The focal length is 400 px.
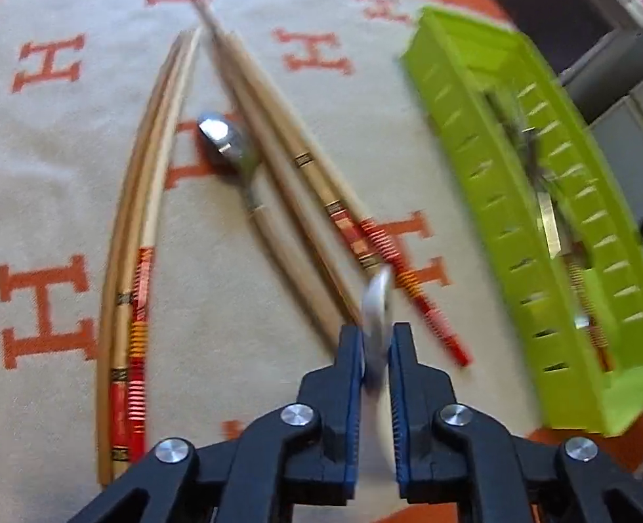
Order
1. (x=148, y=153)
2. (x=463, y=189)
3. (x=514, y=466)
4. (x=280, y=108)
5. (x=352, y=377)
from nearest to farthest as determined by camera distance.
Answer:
(x=514, y=466) < (x=352, y=377) < (x=148, y=153) < (x=280, y=108) < (x=463, y=189)

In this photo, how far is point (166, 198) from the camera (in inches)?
7.00

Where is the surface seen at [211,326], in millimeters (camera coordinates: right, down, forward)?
(-46, 27, 164)

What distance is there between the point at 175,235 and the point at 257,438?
12.0 centimetres

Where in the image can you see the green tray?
(606, 385)

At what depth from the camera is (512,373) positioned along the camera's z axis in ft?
0.658

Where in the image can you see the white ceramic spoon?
(378, 310)

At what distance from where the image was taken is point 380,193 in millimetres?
218

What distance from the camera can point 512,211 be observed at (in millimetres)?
201

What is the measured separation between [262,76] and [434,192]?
0.409 feet

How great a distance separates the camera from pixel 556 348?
0.184m

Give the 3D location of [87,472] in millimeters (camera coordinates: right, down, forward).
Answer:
(-94, 84, 124)

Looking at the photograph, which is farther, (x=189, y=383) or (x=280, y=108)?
(x=280, y=108)

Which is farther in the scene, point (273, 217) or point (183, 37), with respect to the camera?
point (183, 37)

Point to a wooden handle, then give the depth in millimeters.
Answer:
(290, 259), 183 millimeters

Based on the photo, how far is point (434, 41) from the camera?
231 mm

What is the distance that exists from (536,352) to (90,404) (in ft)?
0.726

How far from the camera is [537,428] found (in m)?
0.192

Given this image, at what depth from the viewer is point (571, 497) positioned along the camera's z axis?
0.052 meters

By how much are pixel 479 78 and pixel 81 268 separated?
0.323 metres
